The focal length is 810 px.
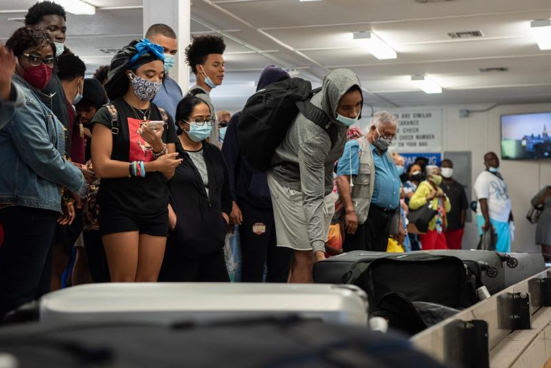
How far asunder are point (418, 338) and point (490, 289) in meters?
2.22

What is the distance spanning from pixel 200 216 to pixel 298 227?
1.68 feet

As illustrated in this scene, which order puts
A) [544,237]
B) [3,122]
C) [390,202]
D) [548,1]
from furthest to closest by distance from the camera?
1. [544,237]
2. [548,1]
3. [390,202]
4. [3,122]

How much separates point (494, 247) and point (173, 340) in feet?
42.4

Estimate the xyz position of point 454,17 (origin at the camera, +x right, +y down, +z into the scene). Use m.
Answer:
(1.81, -1.69, 8.25)

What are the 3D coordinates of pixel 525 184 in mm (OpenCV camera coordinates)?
(4663, 1, 15142)

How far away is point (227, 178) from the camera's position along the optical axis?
4415 millimetres

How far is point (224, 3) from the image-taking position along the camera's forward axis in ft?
25.5

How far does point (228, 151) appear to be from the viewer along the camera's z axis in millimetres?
4890

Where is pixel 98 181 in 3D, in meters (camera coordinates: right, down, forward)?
(-0.89, -0.01, 4.07)

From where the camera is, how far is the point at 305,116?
3.86 metres

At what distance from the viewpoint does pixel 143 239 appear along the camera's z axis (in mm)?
3692

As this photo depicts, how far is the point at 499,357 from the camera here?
7.85 ft

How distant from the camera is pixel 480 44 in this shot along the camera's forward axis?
31.8 ft

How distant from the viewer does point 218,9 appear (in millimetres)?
8012

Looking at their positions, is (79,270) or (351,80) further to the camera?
(79,270)

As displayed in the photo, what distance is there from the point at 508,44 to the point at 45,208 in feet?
24.9

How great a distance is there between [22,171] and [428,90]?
10.7 meters

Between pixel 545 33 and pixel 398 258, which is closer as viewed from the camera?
pixel 398 258

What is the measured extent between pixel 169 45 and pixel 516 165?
1149cm

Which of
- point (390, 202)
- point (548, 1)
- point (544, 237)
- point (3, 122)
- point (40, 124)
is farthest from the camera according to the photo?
point (544, 237)

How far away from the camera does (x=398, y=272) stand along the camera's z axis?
3.04m

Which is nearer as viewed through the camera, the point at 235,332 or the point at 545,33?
the point at 235,332
